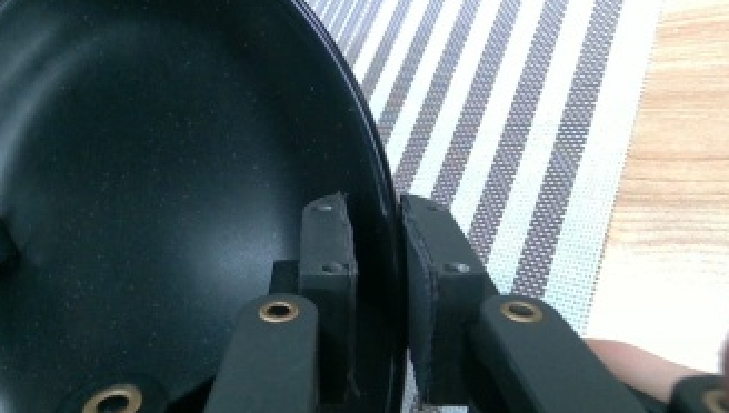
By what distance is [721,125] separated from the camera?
0.555 ft

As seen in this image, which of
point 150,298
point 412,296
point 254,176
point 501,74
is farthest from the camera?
point 501,74

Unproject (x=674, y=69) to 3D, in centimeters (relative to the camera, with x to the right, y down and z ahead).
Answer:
(11.5, -5.1, 18.6)

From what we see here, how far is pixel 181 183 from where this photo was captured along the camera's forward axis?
0.508 ft

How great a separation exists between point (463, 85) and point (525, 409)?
199 mm

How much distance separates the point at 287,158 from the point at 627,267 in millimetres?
117

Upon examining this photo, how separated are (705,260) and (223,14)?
0.16 m

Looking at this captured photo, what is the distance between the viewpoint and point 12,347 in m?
0.17

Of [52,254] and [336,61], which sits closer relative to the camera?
[336,61]

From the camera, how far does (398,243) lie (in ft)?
0.31

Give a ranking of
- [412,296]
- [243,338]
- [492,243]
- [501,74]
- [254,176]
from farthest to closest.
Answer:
[501,74]
[492,243]
[254,176]
[412,296]
[243,338]

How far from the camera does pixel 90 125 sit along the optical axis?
170 mm

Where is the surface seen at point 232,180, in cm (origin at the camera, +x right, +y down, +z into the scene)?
(-3.9, -0.8, 14.0)

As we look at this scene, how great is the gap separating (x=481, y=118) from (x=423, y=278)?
0.16 meters

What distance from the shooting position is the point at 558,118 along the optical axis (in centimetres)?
20.1

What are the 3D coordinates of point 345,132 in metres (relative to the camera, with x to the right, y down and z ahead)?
(-0.004, -0.016, 0.103)

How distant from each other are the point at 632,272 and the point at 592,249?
0.01 meters

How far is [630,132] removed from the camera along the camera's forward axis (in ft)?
0.60

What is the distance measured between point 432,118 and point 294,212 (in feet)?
0.43

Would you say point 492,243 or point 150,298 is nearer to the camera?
point 150,298

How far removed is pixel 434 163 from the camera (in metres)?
0.22

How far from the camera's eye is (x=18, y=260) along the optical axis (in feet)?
0.59

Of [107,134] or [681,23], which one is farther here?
[681,23]
